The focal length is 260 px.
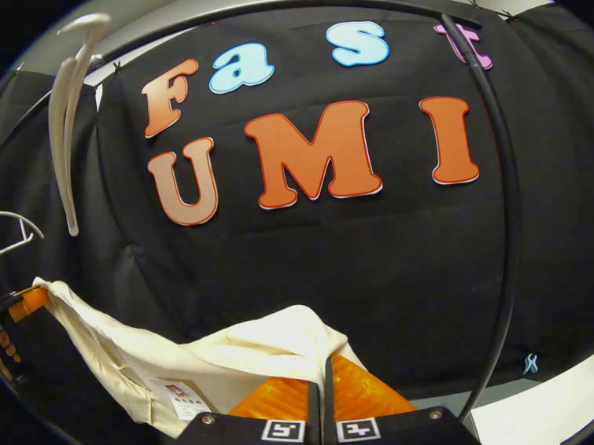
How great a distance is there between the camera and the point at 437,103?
62.4 cm

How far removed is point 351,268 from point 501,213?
0.570 meters

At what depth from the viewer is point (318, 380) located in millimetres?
102

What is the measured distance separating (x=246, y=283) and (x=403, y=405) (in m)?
0.884

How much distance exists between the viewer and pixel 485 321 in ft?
2.355

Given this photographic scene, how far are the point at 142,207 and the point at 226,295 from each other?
0.579 meters

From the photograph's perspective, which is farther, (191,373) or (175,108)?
(175,108)

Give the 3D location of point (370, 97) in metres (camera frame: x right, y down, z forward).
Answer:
(0.217, -0.440, 0.660)

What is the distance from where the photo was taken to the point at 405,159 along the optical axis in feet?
2.235

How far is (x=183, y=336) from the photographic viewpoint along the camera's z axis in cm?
103.6

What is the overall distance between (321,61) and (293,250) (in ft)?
2.404

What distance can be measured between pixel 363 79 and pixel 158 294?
129.5cm

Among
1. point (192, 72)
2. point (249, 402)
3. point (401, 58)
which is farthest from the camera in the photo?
point (192, 72)

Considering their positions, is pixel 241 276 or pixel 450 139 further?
pixel 241 276

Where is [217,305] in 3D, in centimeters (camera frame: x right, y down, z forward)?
(-34.2, 39.2, 97.5)

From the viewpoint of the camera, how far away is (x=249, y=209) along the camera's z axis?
2.718 feet

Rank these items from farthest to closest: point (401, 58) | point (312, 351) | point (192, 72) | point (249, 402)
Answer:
point (192, 72), point (401, 58), point (312, 351), point (249, 402)

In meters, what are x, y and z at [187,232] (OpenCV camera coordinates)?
(-0.427, 0.039, 0.916)

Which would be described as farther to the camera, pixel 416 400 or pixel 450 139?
pixel 416 400

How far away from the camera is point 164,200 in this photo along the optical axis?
0.921 m

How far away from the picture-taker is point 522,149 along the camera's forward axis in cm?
59.3

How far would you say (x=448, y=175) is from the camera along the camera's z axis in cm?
66.0

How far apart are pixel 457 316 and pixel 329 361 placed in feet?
2.985
